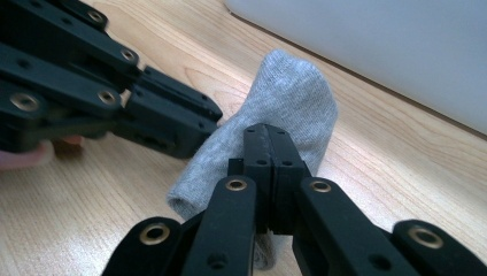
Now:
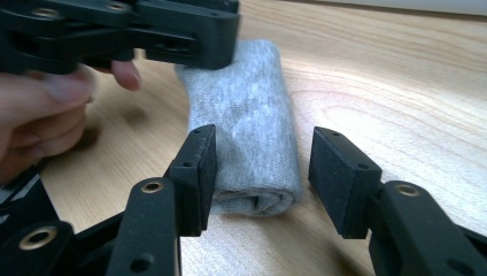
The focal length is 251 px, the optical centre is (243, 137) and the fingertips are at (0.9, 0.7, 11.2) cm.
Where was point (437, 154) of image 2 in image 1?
[388, 218]
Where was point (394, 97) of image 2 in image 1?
[360, 158]
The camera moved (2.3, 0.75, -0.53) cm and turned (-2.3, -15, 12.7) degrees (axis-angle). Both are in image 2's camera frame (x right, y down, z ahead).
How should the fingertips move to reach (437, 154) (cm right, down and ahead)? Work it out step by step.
Match in image 1: (388, 218)
Lens distortion: small
With the camera's turn undone = (388, 218) rotated by (2.3, 15, -12.7) degrees = (509, 175)
Parallax in x = 509 - 437 = 72 px
Pixels from centre = 509 - 243 = 266 px
Depth = (focal length * move right - pixels from centre * move ahead) / parallax = (251 * 2.3 - 266 * (-0.53)) / 72 = (577.3 - (-140.98)) / 72 = 718.28 / 72 = 10.0 cm
Right of the camera = (x - centre x) * depth / focal length = (437 - 243) * 10.0 / 251 = 7.7 cm
Down from the camera = (y - centre y) * depth / focal length = (154 - 137) * 10.0 / 251 = 0.7 cm
From the fingertips = (right, down, depth) - fingertips = (7.7, 0.7, 10.0) - (0.9, 0.7, 11.2) = (6.8, 0.0, -1.2) cm
Would the fingertips close on that exact spot? no
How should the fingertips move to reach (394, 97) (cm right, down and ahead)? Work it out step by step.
Match in image 1: (360, 158)
Lens distortion: small
With the camera's turn undone = (360, 158) rotated by (2.3, 15, -12.7) degrees = (454, 112)
Parallax in x = 454 - 394 = 60 px
Pixels from centre = 454 - 243 = 211 px
Depth = (focal length * move right - pixels from centre * move ahead) / parallax = (251 * 2.3 - 211 * (-0.53)) / 60 = (577.3 - (-111.83)) / 60 = 689.13 / 60 = 11.5 cm
Right of the camera = (x - centre x) * depth / focal length = (394 - 243) * 11.5 / 251 = 6.9 cm
Down from the camera = (y - centre y) * depth / focal length = (97 - 137) * 11.5 / 251 = -1.8 cm
From the fingertips = (right, down, depth) - fingertips = (6.9, -1.8, 11.5) - (0.9, 0.7, 11.2) = (6.0, -2.5, 0.3) cm
Would the fingertips close on that exact spot? no
